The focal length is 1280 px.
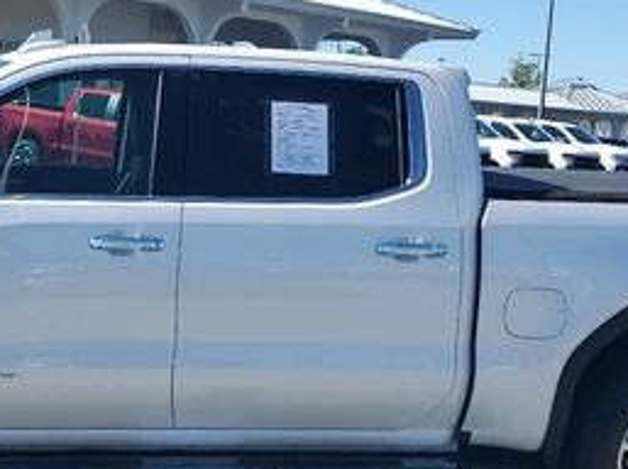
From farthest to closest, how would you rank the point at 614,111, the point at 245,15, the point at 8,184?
the point at 614,111, the point at 245,15, the point at 8,184

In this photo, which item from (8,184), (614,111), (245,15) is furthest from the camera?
(614,111)

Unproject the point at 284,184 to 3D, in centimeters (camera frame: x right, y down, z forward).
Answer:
(-11, -19, 490)

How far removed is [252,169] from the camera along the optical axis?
4.89m

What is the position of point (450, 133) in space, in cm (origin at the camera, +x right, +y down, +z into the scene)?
(53, -40, 509)

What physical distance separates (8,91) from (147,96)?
0.53 meters

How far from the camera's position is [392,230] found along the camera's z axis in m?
4.87

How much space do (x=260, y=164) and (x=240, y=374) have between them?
0.81 m

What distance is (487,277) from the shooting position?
4957mm

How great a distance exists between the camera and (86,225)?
4618 mm

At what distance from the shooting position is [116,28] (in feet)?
111

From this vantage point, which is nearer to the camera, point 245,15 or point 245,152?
point 245,152

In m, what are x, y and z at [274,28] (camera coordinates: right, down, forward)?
(-1.14, -5.94, 36.74)

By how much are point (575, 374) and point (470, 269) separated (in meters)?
0.61

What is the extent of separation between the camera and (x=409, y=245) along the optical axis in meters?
4.88

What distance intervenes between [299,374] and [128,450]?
2.35ft

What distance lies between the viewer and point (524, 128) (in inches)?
1401

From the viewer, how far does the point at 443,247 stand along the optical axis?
16.1 feet

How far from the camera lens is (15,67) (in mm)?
4790

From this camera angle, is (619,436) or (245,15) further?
(245,15)

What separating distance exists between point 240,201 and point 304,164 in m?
0.30

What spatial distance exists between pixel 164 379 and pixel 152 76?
117 centimetres
